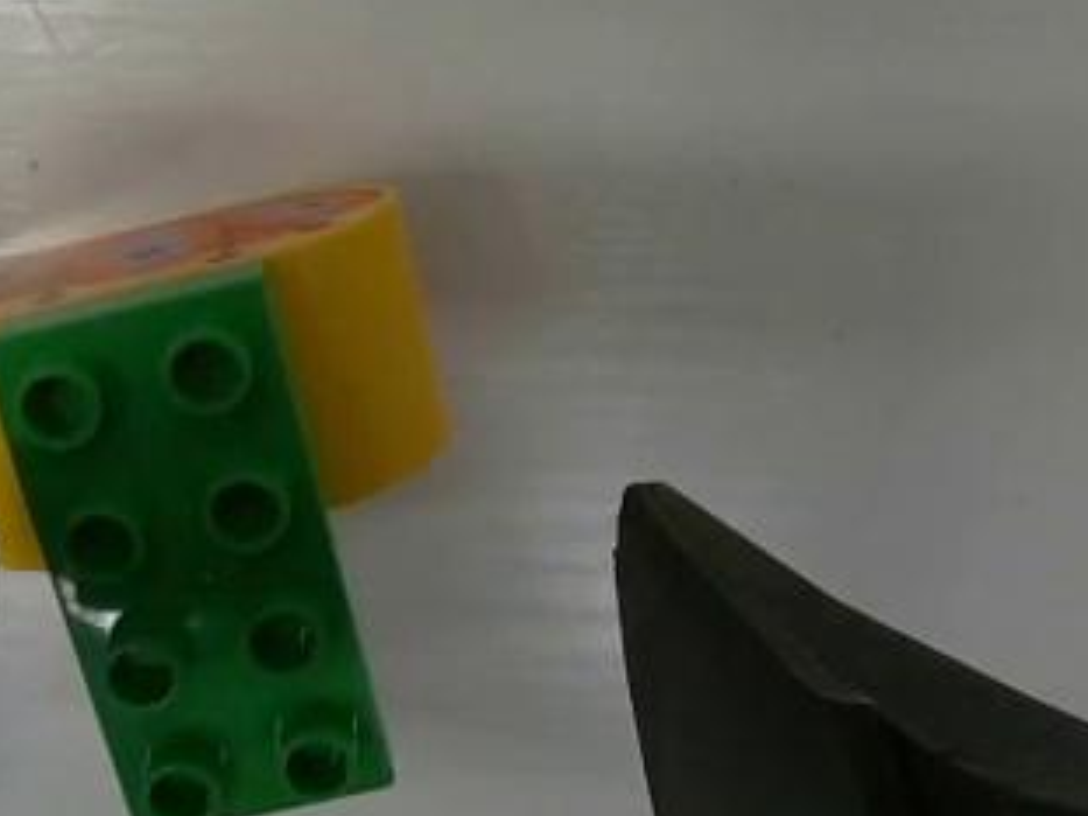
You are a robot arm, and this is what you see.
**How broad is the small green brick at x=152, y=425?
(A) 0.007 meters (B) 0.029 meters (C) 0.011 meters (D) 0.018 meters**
B

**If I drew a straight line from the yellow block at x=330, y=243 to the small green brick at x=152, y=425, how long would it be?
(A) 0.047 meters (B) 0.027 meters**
B

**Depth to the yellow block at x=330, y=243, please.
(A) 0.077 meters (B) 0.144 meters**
B

